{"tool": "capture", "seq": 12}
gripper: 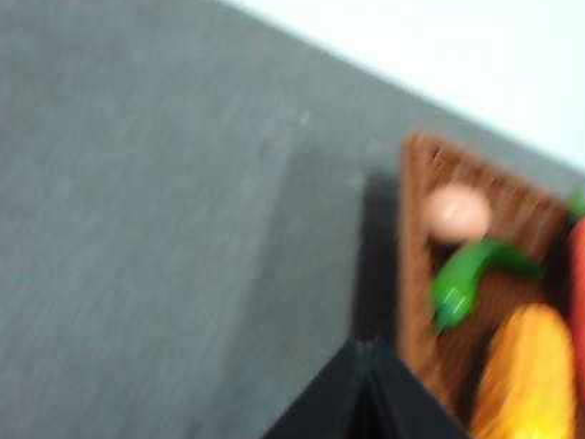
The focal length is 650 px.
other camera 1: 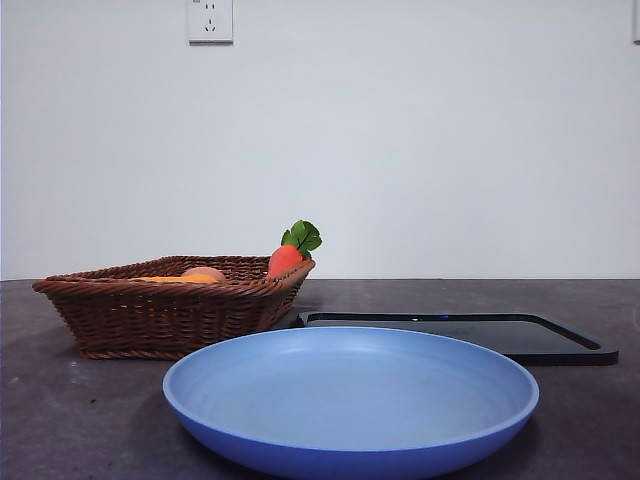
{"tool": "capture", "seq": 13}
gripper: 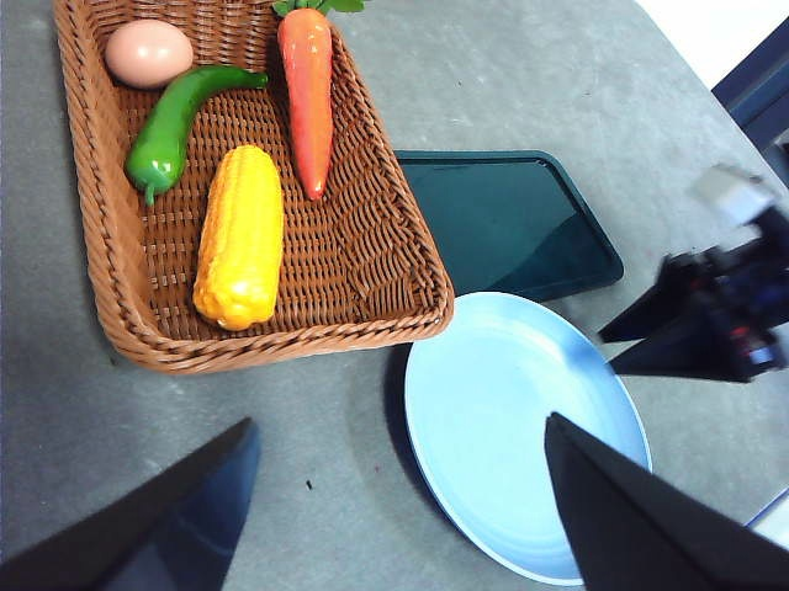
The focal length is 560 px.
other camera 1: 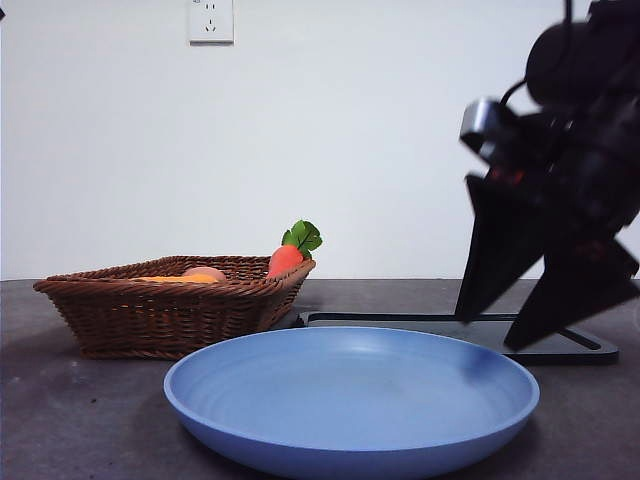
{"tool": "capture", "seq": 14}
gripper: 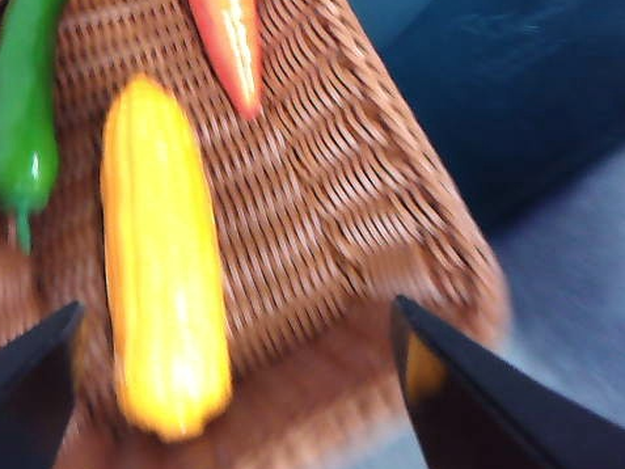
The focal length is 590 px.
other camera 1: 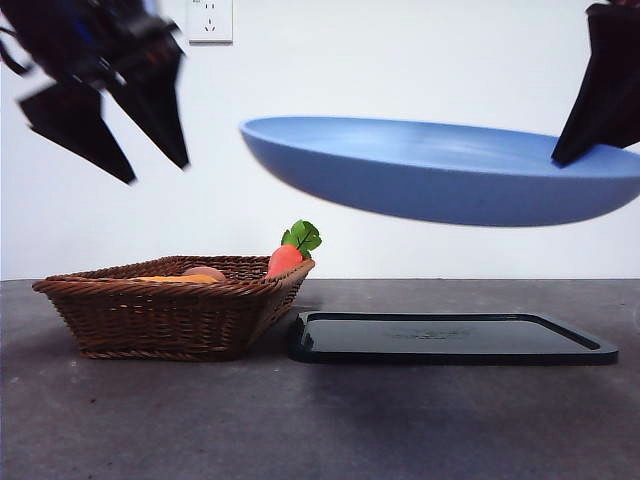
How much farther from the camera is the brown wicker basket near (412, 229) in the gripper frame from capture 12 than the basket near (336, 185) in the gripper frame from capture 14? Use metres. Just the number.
0.086

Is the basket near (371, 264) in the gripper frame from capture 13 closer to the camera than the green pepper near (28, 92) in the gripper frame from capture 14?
No.

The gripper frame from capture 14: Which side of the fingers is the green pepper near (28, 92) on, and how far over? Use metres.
left: 0.091

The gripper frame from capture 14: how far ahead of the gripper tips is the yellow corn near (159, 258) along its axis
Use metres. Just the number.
0.093

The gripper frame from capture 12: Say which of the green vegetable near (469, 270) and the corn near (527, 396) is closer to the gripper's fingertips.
corn

